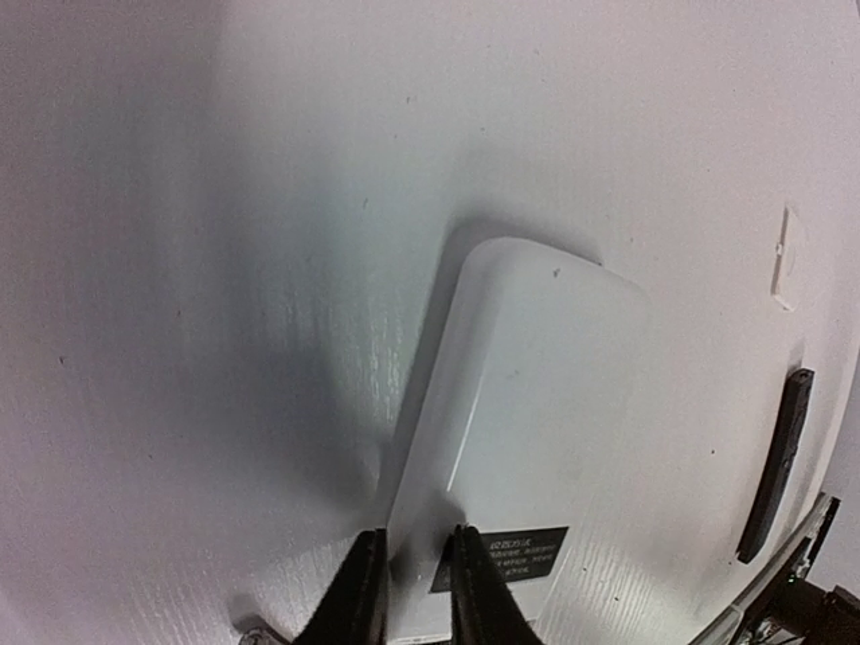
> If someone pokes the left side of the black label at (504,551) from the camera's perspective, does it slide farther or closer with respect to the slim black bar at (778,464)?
closer
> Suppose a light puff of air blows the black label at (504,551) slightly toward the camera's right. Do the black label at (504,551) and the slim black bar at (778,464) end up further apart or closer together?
closer together
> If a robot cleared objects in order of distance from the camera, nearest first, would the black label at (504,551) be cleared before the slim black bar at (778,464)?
yes
